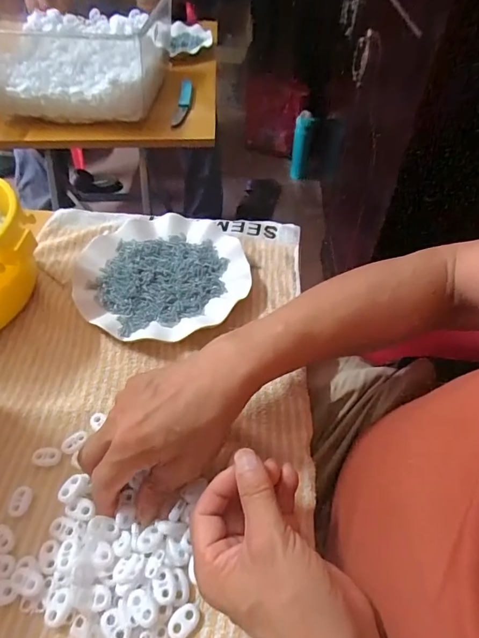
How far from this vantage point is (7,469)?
0.336 m

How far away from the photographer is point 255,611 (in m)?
0.230

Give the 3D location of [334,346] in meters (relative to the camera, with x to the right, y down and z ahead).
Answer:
(0.079, 0.023, 0.354)

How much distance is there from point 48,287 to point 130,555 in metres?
0.297

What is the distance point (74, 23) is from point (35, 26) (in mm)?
71

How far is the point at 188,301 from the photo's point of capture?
435 mm

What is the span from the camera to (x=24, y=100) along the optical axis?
0.668 m

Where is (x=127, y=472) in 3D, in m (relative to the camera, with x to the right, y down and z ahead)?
(-0.074, 0.102, 0.280)

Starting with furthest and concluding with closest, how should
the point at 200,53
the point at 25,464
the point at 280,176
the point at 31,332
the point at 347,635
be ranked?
the point at 280,176, the point at 200,53, the point at 31,332, the point at 25,464, the point at 347,635

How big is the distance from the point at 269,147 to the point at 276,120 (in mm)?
122

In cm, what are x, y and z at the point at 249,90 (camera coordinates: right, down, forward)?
(3.0, -68.7, 127.2)

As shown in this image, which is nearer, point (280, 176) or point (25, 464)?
point (25, 464)

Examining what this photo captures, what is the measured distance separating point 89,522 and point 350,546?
186 mm

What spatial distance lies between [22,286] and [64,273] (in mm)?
77

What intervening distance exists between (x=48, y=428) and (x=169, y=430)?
144 mm

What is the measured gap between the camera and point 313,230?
1437 mm

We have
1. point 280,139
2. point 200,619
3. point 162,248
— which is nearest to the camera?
point 200,619

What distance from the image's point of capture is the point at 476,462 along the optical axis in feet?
0.852

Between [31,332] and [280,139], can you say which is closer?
[31,332]

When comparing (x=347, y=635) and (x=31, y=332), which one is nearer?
(x=347, y=635)

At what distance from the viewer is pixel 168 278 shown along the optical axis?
1.495 ft

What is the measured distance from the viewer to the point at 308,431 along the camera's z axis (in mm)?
339

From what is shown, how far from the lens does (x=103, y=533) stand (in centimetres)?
30.1
